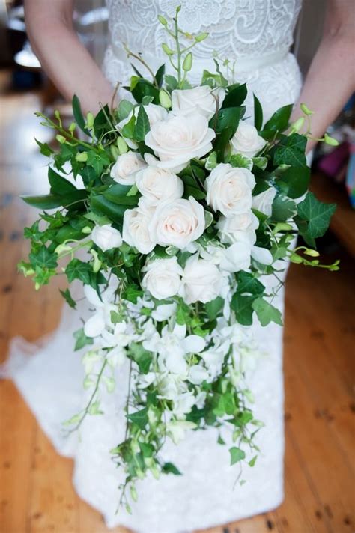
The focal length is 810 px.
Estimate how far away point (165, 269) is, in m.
0.936
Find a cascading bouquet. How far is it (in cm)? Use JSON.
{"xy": [177, 248], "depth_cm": 93.7}
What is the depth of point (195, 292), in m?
0.957
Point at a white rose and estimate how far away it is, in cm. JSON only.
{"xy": [180, 140], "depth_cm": 90.0}
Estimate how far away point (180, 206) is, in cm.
89.6
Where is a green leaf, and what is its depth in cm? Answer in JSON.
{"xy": [315, 215], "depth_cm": 97.4}
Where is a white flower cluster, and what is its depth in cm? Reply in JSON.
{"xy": [189, 212], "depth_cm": 89.5}
